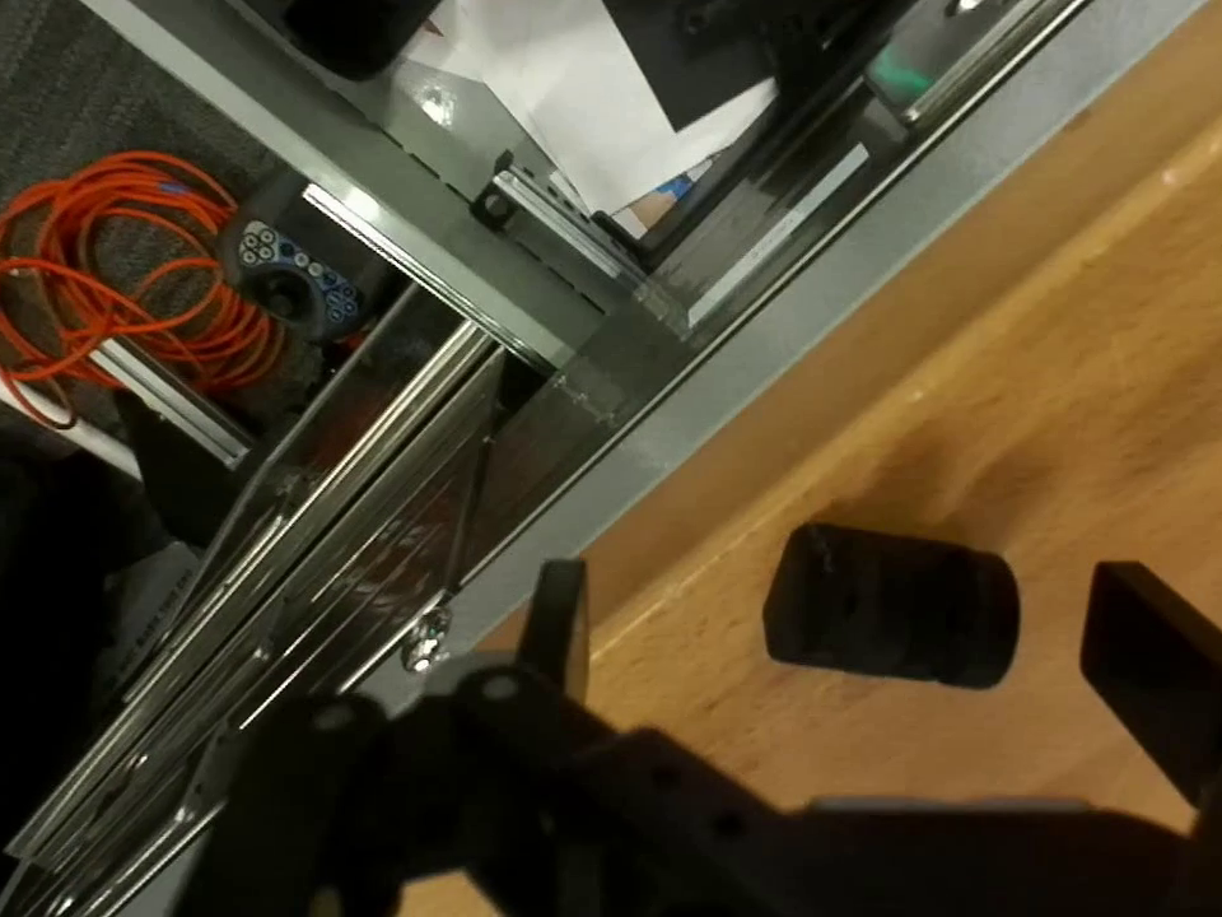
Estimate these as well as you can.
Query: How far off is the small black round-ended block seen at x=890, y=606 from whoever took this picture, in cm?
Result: 17.0 cm.
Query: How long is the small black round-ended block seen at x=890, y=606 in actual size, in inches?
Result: 1.8 in.
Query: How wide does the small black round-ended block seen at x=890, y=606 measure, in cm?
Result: 2.6 cm.
